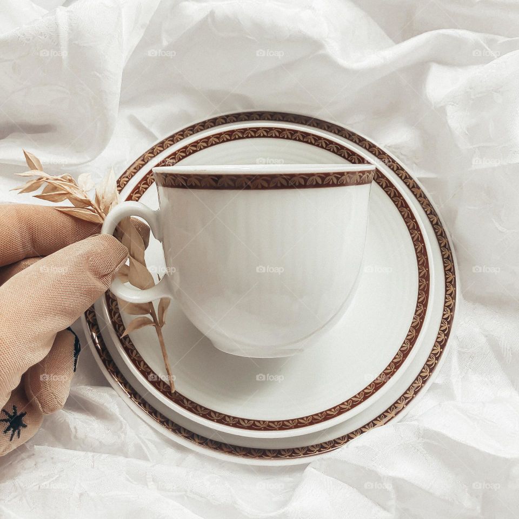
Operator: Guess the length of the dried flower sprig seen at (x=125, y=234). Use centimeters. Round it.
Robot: Around 12 centimeters long.
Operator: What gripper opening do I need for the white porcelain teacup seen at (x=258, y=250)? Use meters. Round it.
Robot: Just about 0.10 meters.
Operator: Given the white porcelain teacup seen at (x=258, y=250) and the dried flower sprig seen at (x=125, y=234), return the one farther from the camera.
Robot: The dried flower sprig is the more distant one.
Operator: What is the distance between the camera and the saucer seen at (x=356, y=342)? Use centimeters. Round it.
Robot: Estimated at 32 centimeters.
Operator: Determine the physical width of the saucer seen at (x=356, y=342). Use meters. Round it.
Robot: Looks like 0.15 meters.
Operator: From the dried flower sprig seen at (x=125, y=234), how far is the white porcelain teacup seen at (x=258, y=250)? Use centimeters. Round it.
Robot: 7 centimeters or so.
